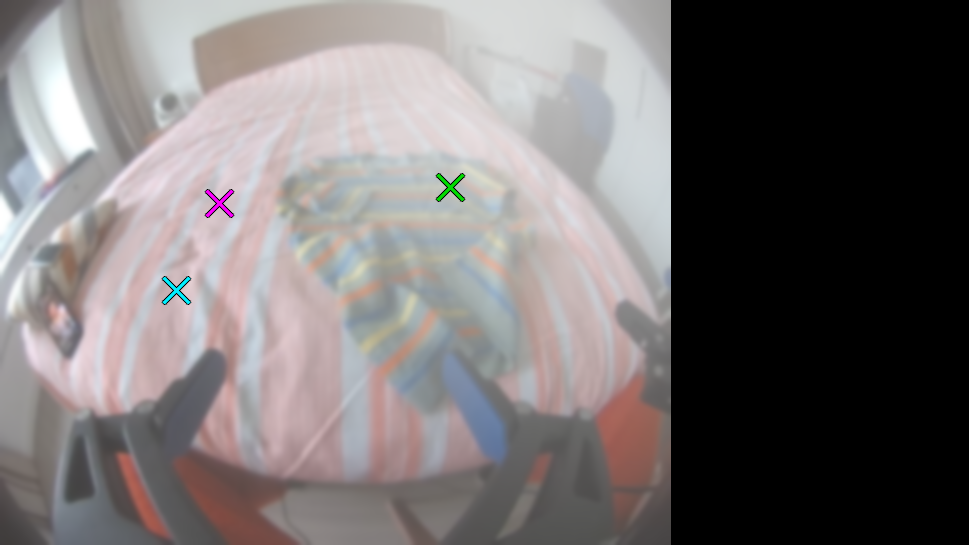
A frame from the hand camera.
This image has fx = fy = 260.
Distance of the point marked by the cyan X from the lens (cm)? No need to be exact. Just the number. 31
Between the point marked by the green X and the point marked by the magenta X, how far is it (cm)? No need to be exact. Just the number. 41
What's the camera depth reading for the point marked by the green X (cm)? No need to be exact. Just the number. 39
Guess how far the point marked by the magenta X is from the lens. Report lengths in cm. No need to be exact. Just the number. 43
